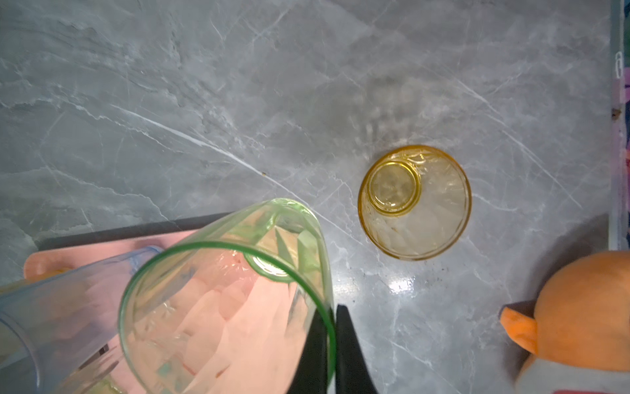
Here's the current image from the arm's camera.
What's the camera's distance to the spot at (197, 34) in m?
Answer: 0.256 m
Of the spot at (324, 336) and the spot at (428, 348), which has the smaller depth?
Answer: The spot at (324, 336)
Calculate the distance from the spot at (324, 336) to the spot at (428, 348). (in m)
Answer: 0.280 m
